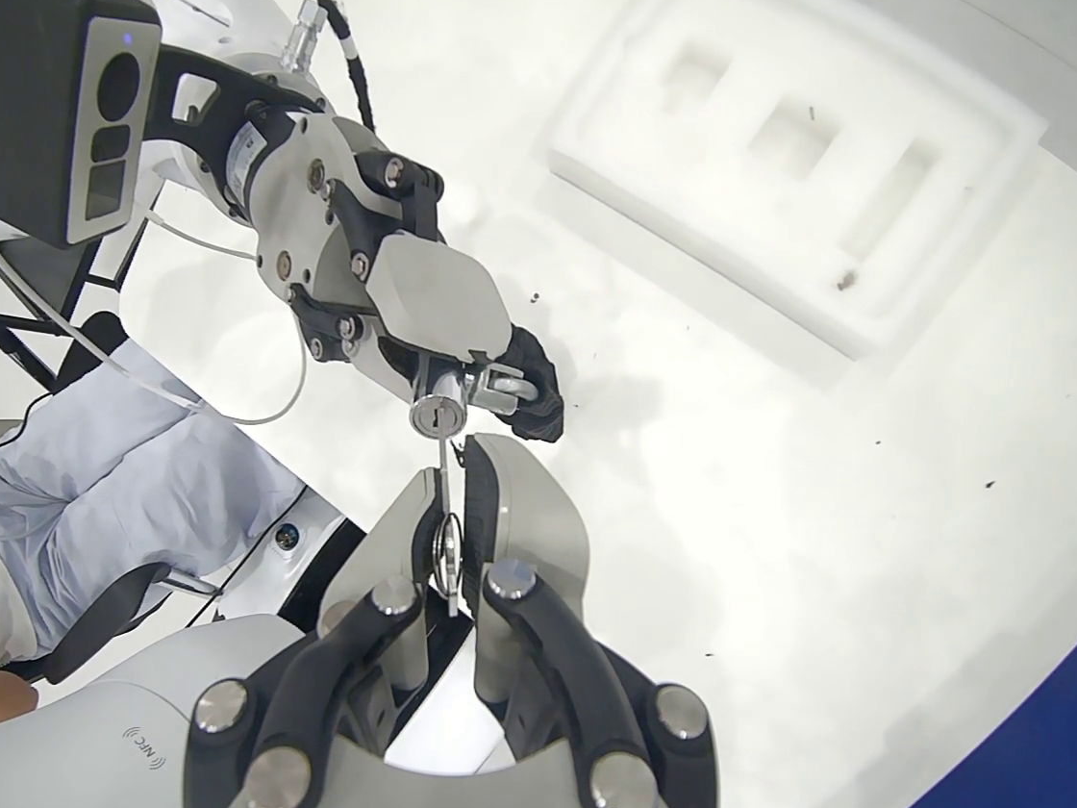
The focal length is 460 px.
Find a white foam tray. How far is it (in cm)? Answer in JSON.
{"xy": [790, 169], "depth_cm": 32.6}
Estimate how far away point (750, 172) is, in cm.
33.4
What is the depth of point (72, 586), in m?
0.643
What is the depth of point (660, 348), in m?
0.394
